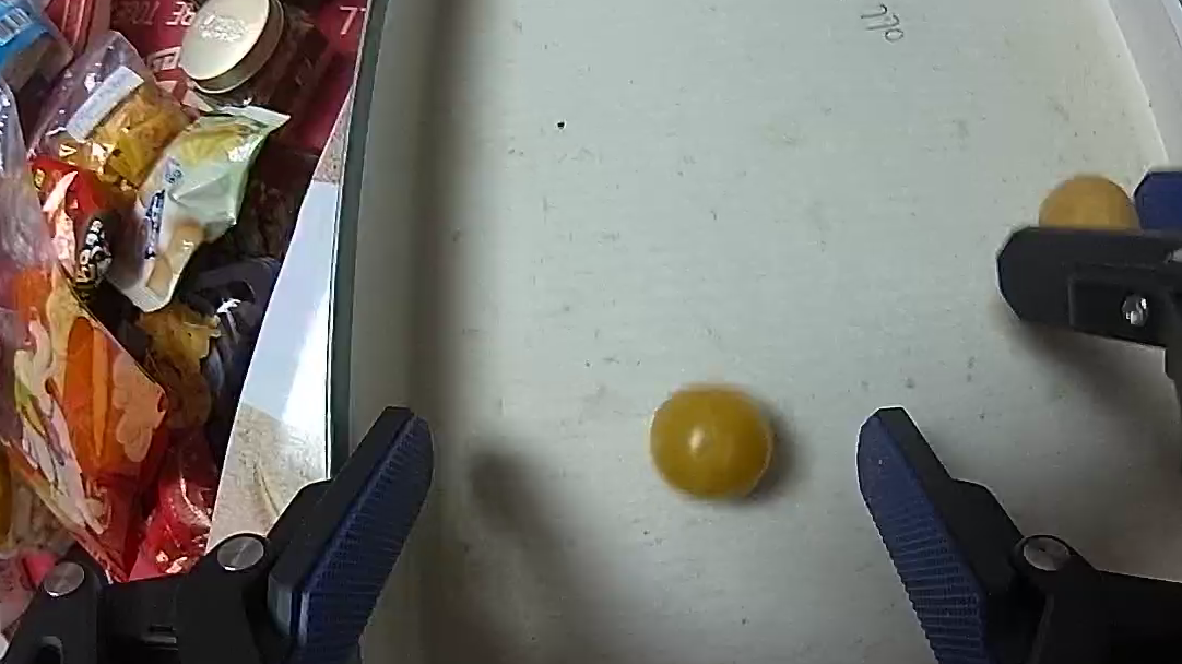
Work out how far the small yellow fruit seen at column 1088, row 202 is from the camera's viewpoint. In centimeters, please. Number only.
12.3
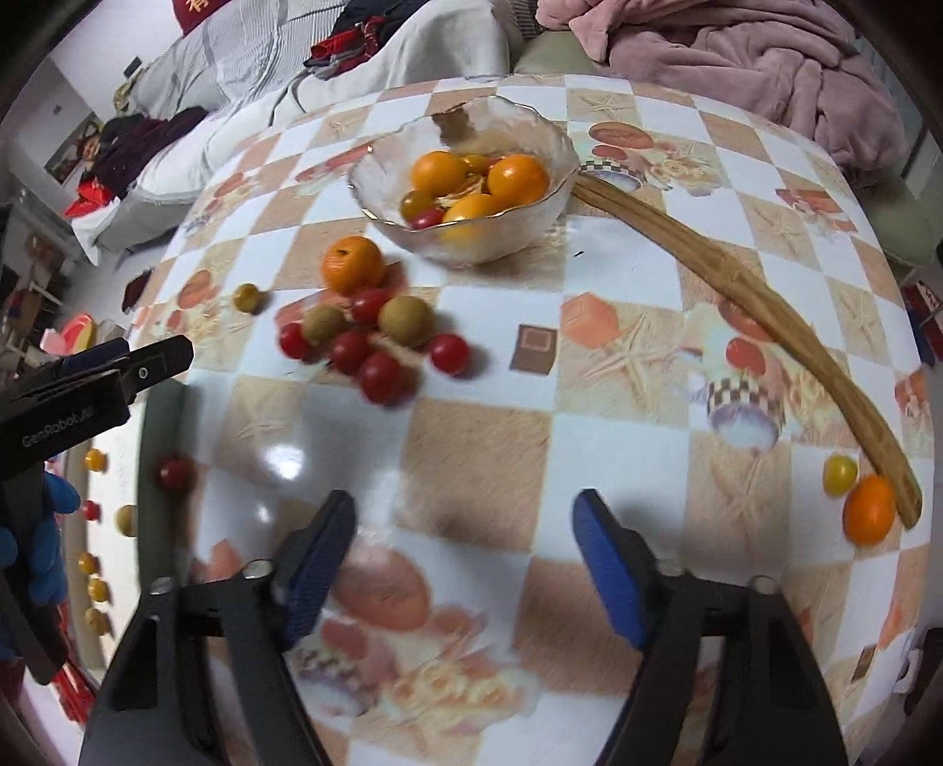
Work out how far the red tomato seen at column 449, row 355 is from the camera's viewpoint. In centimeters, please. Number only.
16.1
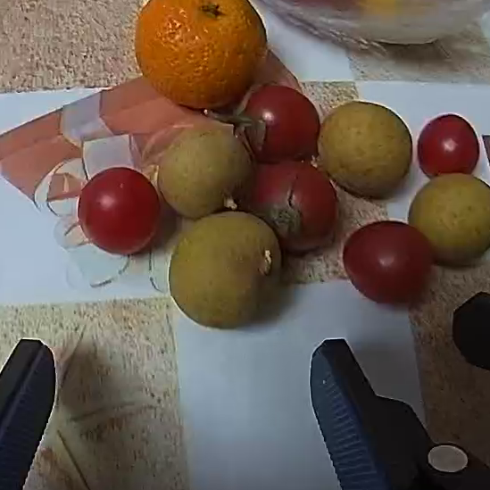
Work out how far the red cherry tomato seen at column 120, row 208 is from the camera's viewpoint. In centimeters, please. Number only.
12.9
